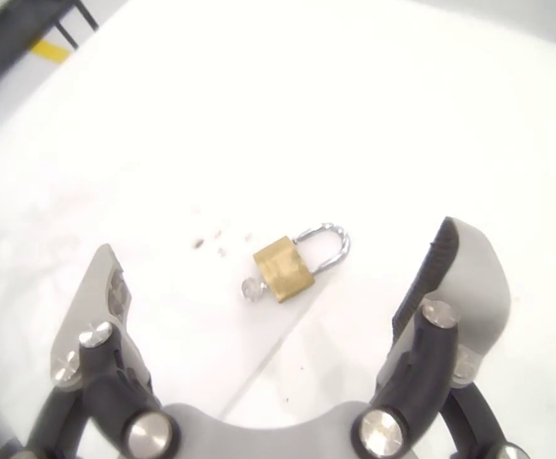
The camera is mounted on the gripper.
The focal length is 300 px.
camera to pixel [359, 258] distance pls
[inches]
about 9.8 inches
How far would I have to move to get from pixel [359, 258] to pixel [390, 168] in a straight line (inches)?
about 3.5 inches
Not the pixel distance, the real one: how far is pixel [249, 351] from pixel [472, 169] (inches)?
about 9.5 inches
